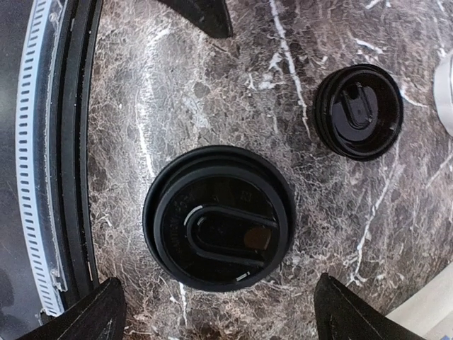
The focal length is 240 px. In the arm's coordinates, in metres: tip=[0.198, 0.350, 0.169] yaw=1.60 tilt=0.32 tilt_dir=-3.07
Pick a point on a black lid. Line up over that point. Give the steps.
Black lid: pixel (220, 216)
Going straight down, the gripper lands at: (221, 261)
Offset right in the image ≈ 0.000 m
Offset up in the image ≈ 0.024 m
Image right, in the arm's axes = (cos(yaw), sin(yaw)) = (cos(1.60), sin(1.60)) = (-0.029, 1.000)
Image up, in the arm's axes = (-sin(yaw), cos(yaw)) = (-1.000, -0.029)
Move = offset right × image right + offset up × image up = 0.000 × (-0.029, 1.000) + 0.024 × (-1.000, -0.029) = (-0.024, -0.001) m
New position = tip + move = (0.198, 0.350) + (-0.024, -0.001) = (0.174, 0.349) m
Length of the move = √((-0.024)² + (-0.001)²) = 0.024 m
Lined up before the move (within 0.02 m)? 0.024 ≥ 0.02, so no
